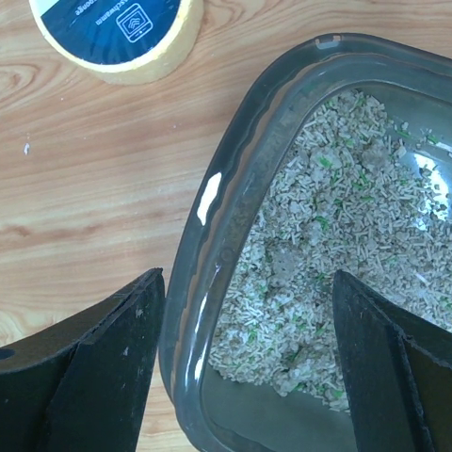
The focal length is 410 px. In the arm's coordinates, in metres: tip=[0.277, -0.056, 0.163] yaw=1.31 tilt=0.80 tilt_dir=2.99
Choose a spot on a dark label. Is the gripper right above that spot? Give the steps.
Dark label: pixel (106, 30)
Where the gripper would land: (268, 235)
Gap right in the picture ≈ -0.101 m
Gap up in the picture ≈ 0.128 m
Picture right, in the arm's axes = (cos(yaw), sin(yaw)) = (cos(1.31), sin(1.31)) = (0.258, 0.966)
Picture up, in the arm's axes = (-sin(yaw), cos(yaw)) = (-0.966, 0.258)
Move = gap right × picture right + gap up × picture up = -0.101 × (0.258, 0.966) + 0.128 × (-0.966, 0.258) = (-0.150, -0.065) m
Target = tip + move = (0.277, -0.056) + (-0.150, -0.065) = (0.127, -0.121) m
Length of the move = √((-0.150)² + (-0.065)²) = 0.163 m
Lined up (within 0.02 m)? 0.163 ≥ 0.02, so no
